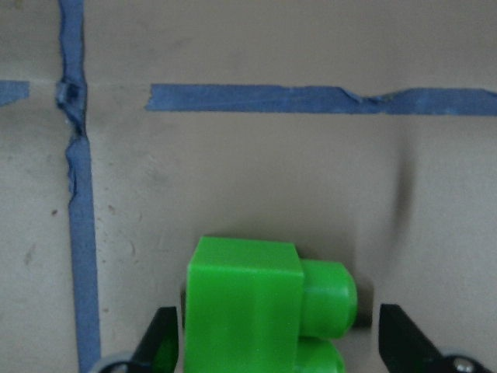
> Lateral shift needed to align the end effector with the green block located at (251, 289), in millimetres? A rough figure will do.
11 mm left
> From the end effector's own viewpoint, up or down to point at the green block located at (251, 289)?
up
